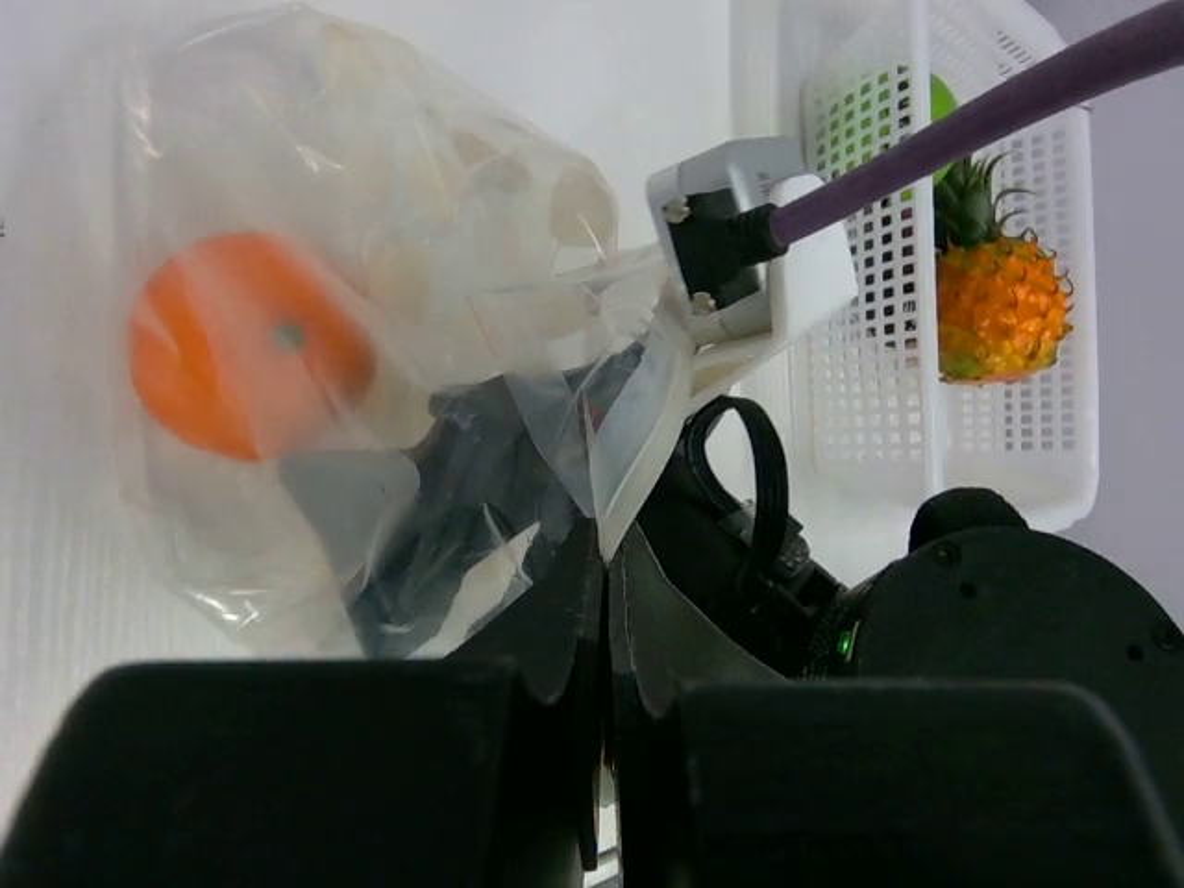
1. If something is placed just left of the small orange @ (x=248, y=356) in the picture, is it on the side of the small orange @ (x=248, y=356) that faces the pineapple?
No.
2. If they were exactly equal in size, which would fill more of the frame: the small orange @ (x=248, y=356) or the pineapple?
The small orange.
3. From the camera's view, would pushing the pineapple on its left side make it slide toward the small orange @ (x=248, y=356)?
No.
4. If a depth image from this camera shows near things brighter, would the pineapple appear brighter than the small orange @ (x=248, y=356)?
No.
